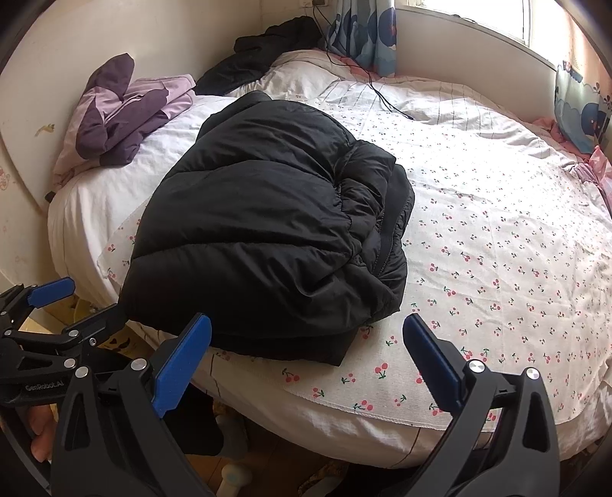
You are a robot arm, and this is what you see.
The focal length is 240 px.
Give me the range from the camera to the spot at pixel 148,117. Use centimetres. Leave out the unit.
39.1

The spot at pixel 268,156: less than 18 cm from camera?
Nope

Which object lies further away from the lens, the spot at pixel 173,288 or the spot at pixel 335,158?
spot at pixel 335,158

